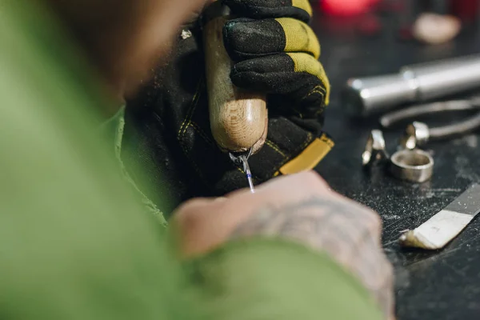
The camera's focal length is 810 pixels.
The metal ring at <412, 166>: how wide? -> ~2.3 centimetres
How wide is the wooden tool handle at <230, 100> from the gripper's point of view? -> ~2.6 centimetres
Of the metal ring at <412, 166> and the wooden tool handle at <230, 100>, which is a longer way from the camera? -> The metal ring
